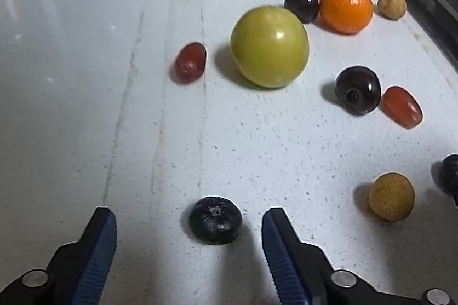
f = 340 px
If a list named the dark blueberry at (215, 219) as the bulky one and the green apple as the compact one, would the list contain an error? Answer: yes
A slot cut to match the width of the green apple is used for the dark blueberry. Is the slot too narrow or too wide for it? Answer: too wide
